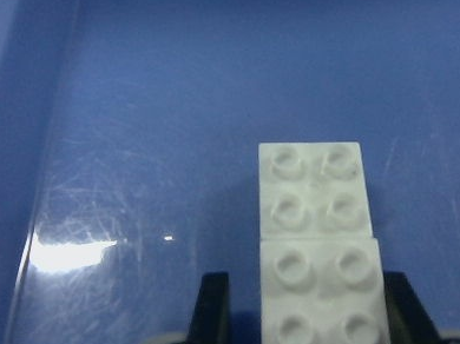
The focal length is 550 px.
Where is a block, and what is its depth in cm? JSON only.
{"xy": [311, 183], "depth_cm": 16.5}
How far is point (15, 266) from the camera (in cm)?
16.6
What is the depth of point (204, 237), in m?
0.174
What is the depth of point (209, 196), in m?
0.183
